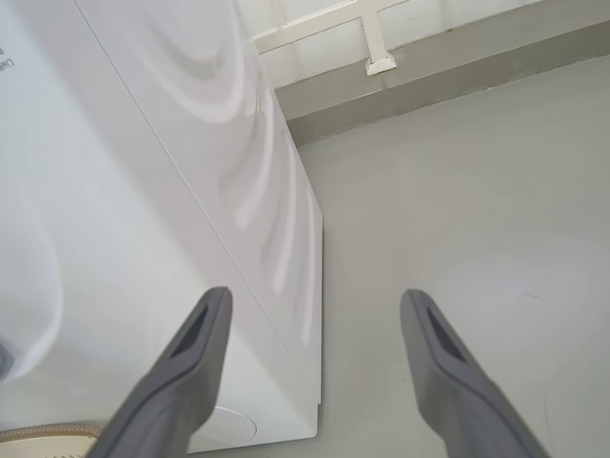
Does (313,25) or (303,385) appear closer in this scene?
(303,385)

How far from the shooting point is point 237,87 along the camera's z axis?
463mm

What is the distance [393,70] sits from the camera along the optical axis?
971 mm

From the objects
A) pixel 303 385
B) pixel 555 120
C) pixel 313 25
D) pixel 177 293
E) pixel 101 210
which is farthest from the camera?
pixel 313 25

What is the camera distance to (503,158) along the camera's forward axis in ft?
2.359

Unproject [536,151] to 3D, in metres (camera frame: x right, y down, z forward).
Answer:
(0.377, -0.127, 0.702)

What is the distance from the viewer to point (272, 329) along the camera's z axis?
15.78 inches

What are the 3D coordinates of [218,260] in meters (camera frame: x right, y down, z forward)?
(-0.066, 0.024, 0.331)

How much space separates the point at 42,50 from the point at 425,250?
20.75 inches

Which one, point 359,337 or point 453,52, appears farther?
point 453,52

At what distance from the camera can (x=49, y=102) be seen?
223 mm

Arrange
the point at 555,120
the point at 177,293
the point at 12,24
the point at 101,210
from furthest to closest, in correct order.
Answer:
1. the point at 555,120
2. the point at 177,293
3. the point at 101,210
4. the point at 12,24

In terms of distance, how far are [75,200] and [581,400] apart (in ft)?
1.506

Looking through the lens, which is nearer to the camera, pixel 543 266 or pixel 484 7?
pixel 543 266

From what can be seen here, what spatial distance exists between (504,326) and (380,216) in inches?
11.17

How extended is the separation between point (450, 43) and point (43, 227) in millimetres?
960

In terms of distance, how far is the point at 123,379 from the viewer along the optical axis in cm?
38.7

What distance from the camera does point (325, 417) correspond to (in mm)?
483

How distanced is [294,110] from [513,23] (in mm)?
521

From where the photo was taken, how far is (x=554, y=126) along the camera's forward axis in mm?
734

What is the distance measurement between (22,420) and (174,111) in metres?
0.383

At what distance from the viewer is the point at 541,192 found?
626 mm

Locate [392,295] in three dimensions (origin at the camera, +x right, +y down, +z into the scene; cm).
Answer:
(11.7, 9.0, 58.2)
